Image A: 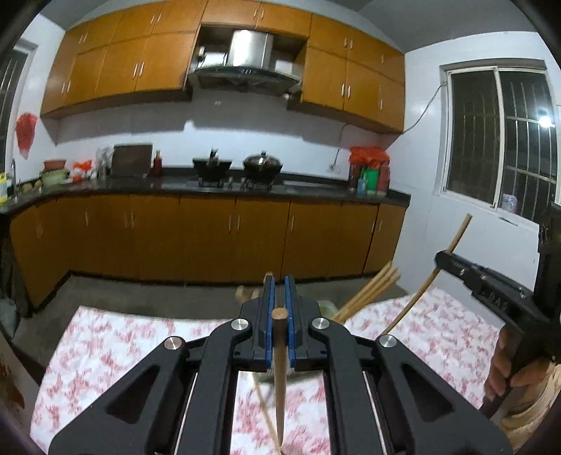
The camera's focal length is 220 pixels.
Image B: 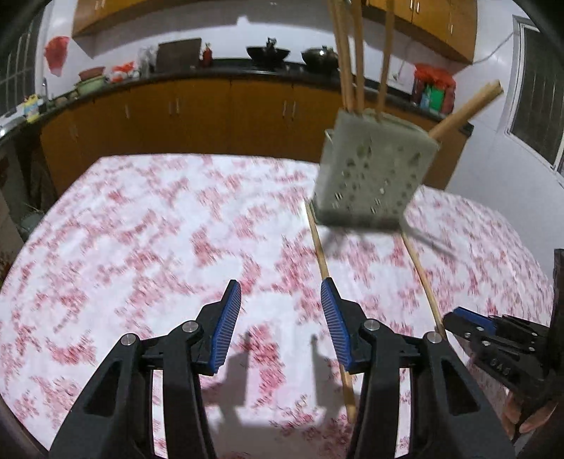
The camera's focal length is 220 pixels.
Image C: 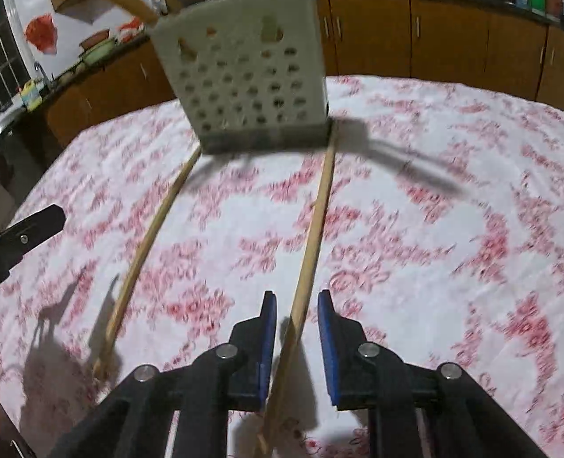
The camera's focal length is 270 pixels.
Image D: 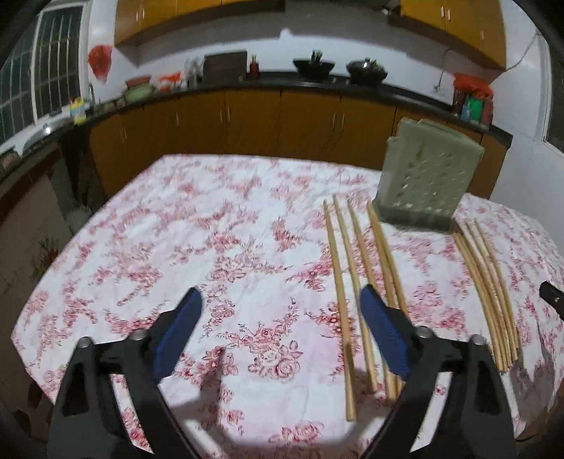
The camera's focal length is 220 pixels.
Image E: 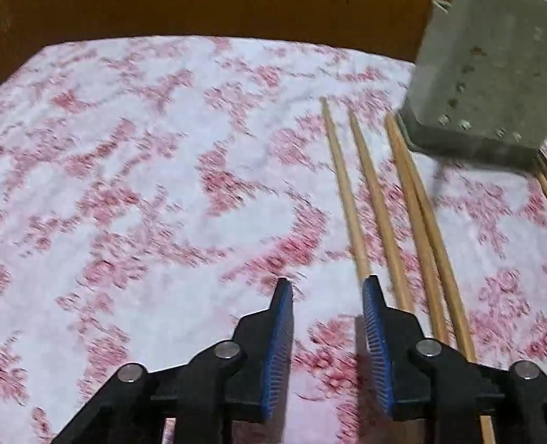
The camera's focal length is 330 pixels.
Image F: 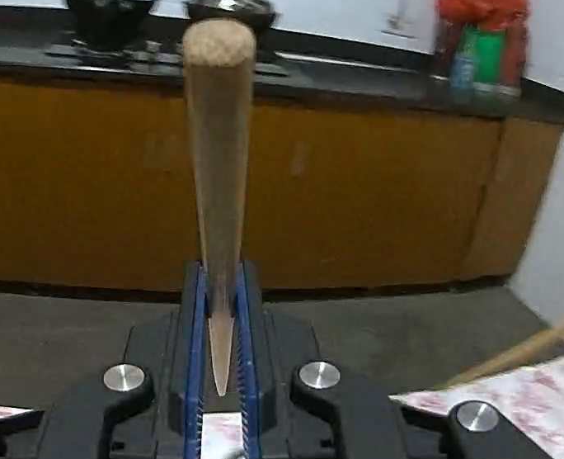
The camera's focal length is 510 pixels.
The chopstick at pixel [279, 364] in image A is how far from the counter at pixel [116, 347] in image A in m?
0.44 m
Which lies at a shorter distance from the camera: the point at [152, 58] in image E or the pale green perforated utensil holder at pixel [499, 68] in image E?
the pale green perforated utensil holder at pixel [499, 68] in image E
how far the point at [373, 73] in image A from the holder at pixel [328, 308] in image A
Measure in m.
2.13 m
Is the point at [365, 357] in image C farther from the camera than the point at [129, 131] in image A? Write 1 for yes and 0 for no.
0
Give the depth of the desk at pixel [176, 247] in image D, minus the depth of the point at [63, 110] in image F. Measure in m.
-1.04 m
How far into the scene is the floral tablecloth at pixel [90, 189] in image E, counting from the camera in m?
0.18 m
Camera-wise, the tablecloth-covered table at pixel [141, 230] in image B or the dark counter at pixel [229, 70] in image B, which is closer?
the tablecloth-covered table
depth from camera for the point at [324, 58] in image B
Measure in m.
1.13 m
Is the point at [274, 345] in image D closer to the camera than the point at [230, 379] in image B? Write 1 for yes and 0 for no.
0
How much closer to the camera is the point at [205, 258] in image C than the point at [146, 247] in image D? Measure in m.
0.05 m
